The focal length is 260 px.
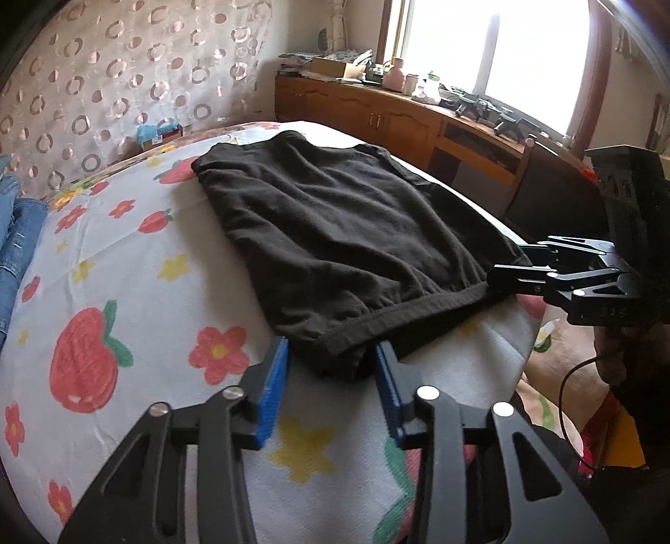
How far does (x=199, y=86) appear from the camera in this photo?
1.277 m

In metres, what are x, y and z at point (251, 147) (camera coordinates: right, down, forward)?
(-0.094, -0.154, 0.262)

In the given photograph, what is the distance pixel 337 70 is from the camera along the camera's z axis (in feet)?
4.172

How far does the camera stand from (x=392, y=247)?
0.172m

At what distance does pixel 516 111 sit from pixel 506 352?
5.280 feet

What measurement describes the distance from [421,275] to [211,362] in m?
0.128

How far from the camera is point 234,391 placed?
0.242 ft

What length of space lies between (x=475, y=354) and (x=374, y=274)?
8.0cm

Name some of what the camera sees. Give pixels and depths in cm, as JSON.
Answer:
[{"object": "wooden cabinet", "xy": [377, 121], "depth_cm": 124.4}, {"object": "fruit-print bed sheet", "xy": [125, 272], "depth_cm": 14.6}]

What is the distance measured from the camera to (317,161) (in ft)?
0.847

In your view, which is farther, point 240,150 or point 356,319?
point 240,150

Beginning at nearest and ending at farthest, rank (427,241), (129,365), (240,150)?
(129,365) → (427,241) → (240,150)

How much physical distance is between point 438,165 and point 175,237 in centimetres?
137.1

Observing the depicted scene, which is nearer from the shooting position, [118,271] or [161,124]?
[118,271]

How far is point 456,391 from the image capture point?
118 millimetres

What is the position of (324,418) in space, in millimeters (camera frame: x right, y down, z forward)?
(-4, 64, 106)

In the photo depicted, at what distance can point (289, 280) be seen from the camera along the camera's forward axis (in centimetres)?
13.7

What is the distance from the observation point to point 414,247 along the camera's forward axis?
6.87 inches
